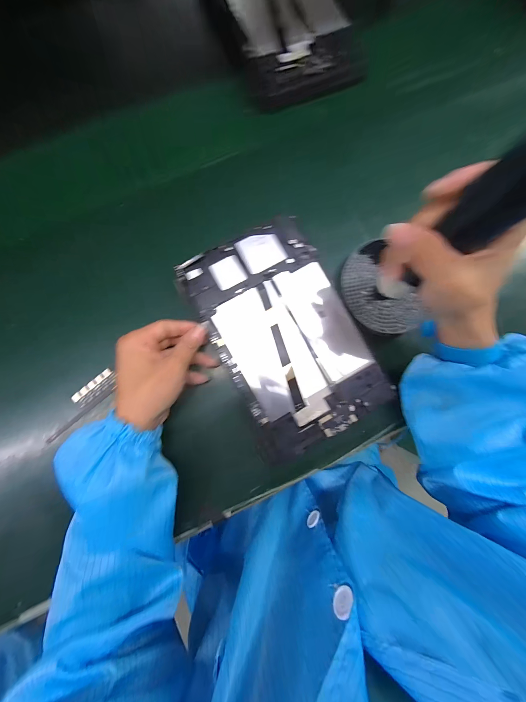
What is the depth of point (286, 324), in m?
0.280
